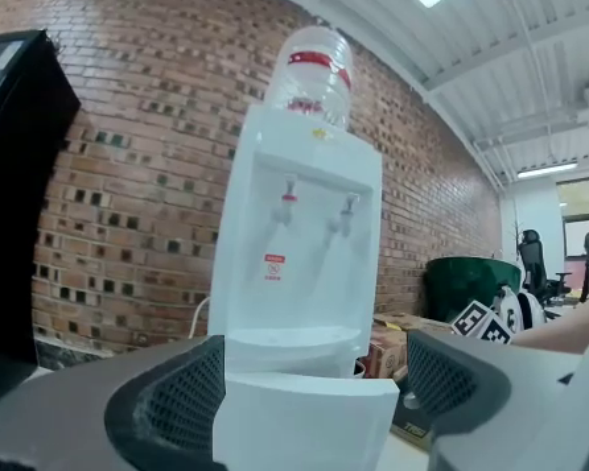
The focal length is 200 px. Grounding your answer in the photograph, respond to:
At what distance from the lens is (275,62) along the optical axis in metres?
0.920

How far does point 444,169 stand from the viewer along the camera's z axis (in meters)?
1.710

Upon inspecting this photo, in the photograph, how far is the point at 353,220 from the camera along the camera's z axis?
37.1 cm

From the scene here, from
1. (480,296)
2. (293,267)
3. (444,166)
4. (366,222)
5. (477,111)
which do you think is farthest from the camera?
(477,111)

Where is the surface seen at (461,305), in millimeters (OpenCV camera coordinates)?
(1114, 482, 1024)

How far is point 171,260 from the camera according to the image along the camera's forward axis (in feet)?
2.281

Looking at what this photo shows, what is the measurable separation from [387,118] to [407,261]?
113.0 centimetres

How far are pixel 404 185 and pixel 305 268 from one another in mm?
1352

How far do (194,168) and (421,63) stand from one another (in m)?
2.673

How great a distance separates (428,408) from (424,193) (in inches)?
71.34

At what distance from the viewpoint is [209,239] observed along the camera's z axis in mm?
763

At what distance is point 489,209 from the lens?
259.6 centimetres

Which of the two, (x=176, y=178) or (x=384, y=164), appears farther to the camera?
(x=384, y=164)

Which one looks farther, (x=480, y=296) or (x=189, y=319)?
(x=480, y=296)

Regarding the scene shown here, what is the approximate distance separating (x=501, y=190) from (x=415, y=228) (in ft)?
14.219

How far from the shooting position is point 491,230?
8.625 ft

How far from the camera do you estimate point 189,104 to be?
737 millimetres

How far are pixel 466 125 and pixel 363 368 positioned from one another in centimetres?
374.1

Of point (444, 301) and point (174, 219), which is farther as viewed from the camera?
point (444, 301)

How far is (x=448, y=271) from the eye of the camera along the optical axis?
107.9cm

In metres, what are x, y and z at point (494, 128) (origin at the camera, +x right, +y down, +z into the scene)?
(3.180, -1.787, 2.039)

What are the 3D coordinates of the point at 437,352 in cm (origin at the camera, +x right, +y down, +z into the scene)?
(5.5, 4.7, 5.9)

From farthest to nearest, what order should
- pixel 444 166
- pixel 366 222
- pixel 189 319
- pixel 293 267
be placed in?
pixel 444 166 > pixel 189 319 > pixel 366 222 > pixel 293 267
